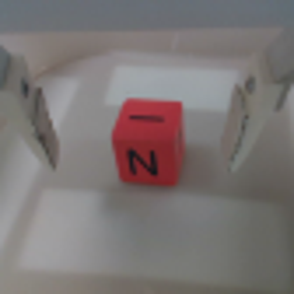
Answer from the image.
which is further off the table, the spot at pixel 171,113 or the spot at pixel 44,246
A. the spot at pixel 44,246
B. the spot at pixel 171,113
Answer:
B. the spot at pixel 171,113
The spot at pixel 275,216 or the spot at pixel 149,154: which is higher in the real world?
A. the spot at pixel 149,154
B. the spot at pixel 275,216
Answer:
A. the spot at pixel 149,154
